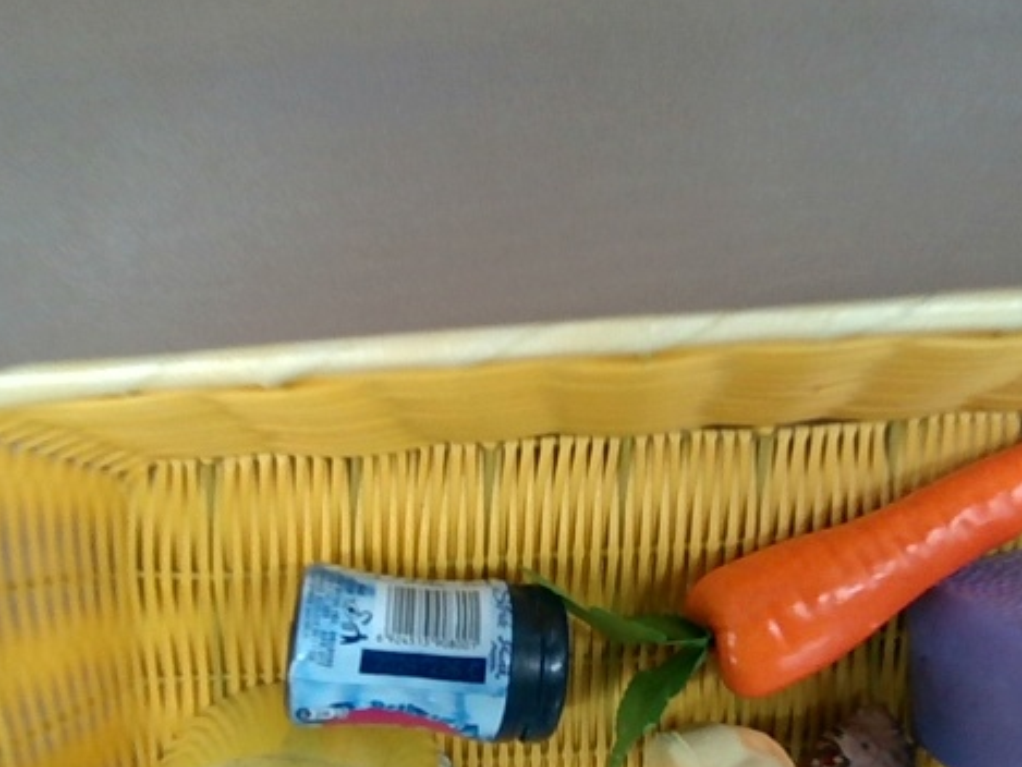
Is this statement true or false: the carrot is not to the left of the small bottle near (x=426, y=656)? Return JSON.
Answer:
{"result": "true"}
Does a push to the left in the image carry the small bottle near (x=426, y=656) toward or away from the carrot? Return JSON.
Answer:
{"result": "away from"}
